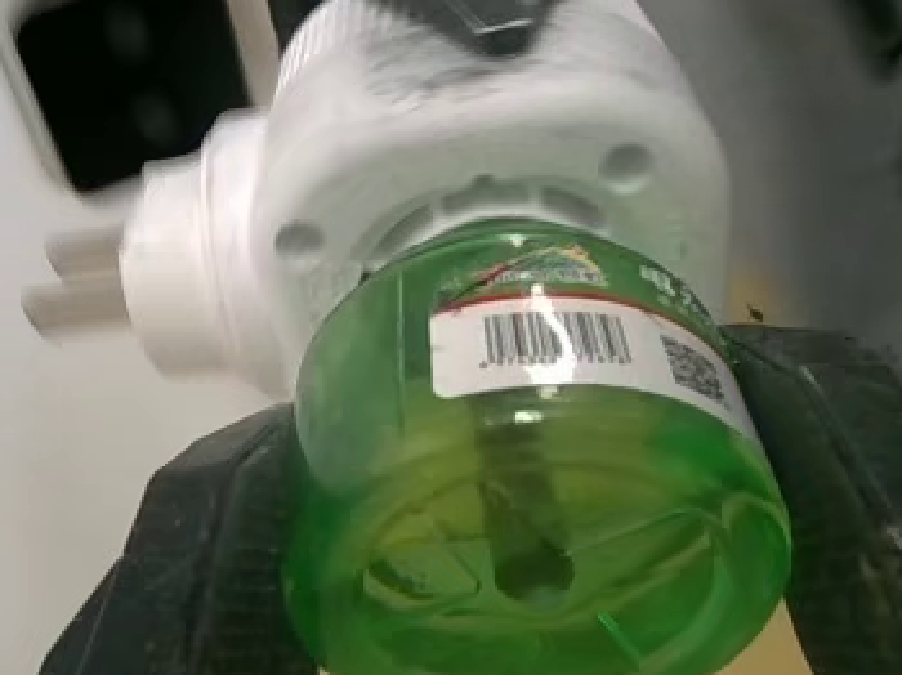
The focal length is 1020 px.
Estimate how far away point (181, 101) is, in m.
0.206
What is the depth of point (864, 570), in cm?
6.8
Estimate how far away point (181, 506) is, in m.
0.078
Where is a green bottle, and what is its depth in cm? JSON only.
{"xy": [545, 521], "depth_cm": 8.0}
